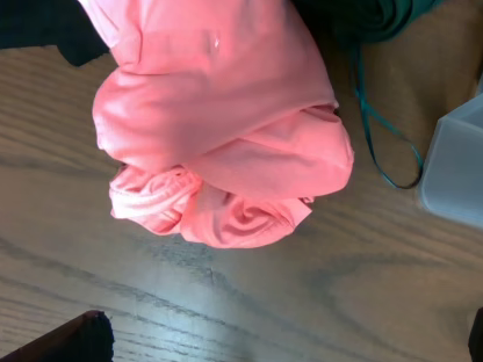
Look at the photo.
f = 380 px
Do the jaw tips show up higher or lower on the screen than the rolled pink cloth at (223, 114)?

lower

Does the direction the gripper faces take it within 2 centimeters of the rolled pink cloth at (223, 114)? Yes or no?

no

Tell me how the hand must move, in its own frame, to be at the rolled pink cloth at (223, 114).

left: 3.3 centimeters, up: 2.1 centimeters, forward: 13.6 centimeters

